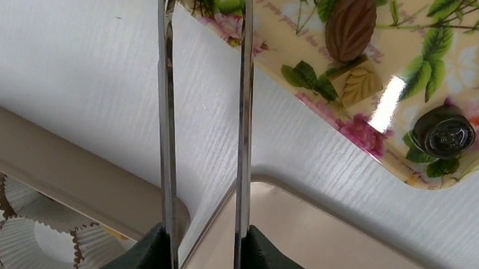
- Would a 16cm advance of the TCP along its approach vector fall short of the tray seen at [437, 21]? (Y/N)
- N.
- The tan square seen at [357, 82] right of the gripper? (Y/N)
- Y.
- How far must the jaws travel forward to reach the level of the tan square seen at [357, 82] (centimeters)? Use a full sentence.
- The approach-axis offset between the TCP and the tan square seen at [357, 82] is 7.5cm.
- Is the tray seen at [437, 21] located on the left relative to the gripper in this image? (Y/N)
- N.
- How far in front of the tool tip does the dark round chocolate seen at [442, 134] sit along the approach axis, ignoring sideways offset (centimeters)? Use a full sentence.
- The approach-axis offset between the TCP and the dark round chocolate seen at [442, 134] is 5.9cm.
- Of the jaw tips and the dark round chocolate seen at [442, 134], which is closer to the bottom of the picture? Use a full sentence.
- The jaw tips are nearer the bottom of the picture than the dark round chocolate seen at [442, 134].
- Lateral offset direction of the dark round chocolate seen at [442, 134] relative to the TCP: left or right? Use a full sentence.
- To grasp the dark round chocolate seen at [442, 134], the jaws have to slide right.
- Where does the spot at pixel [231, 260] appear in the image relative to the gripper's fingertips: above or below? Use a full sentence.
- The spot at pixel [231, 260] appears below the gripper's fingertips in the image.
